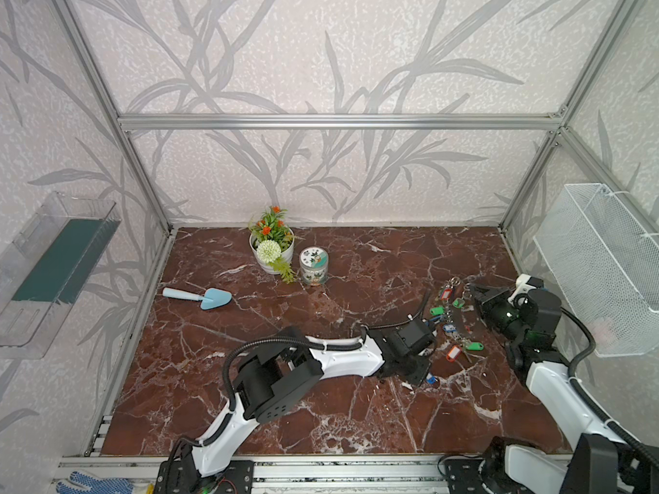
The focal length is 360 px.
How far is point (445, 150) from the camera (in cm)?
107.2
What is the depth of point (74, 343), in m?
0.832
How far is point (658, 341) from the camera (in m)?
0.683
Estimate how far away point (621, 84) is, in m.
0.811
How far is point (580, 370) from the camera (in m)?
0.942
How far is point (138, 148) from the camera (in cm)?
104.1
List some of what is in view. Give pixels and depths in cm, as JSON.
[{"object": "white wire mesh basket", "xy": [628, 293], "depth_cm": 64.1}, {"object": "printed snack jar", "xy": [313, 260], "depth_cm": 103.4}, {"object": "potted artificial flower plant", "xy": [272, 238], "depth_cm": 100.6}]
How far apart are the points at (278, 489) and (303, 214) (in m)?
0.814
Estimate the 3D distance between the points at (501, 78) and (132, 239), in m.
1.131
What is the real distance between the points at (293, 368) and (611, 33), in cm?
99.7
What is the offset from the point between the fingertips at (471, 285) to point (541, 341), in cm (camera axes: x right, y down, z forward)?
4.5, 8.7, -20.2
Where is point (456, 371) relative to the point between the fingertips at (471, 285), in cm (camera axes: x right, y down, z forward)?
-1.6, 22.5, 5.4
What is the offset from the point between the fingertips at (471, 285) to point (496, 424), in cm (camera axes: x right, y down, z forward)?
4.7, 32.0, -3.0
